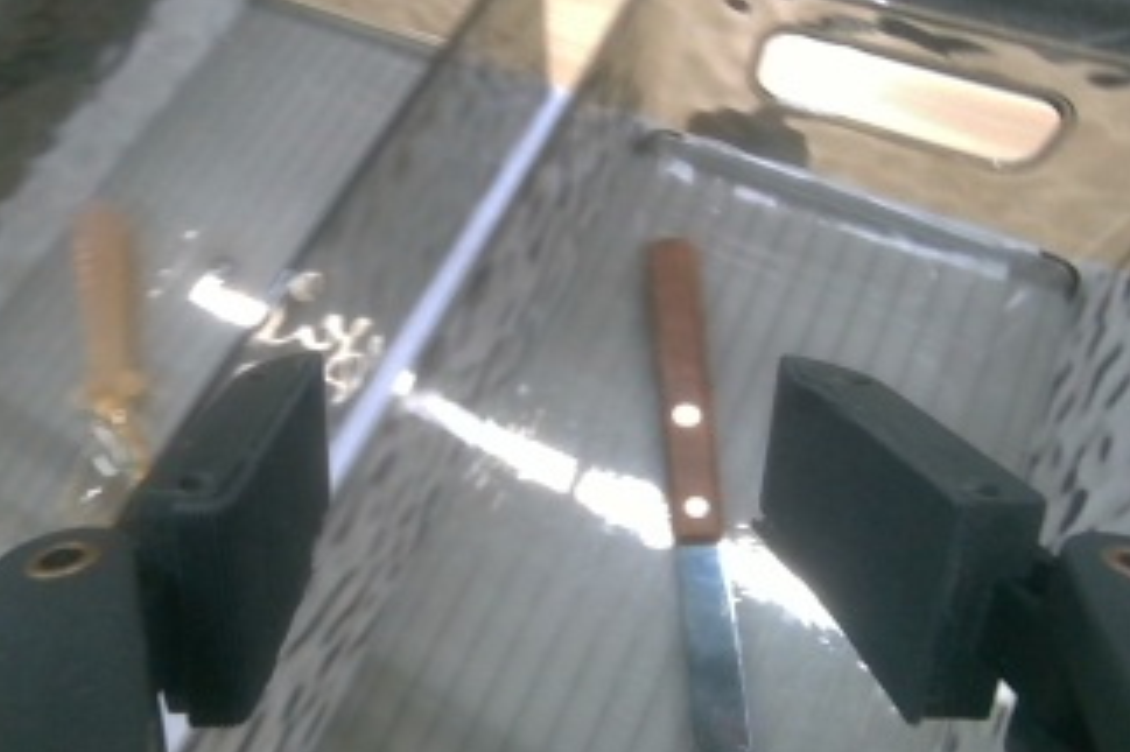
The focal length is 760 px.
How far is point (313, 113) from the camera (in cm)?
31.0
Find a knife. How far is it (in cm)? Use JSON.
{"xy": [673, 264], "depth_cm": 25.5}
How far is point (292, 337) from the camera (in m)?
0.205
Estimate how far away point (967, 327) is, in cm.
24.1
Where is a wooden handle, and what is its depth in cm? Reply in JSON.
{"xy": [676, 316], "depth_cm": 24.8}
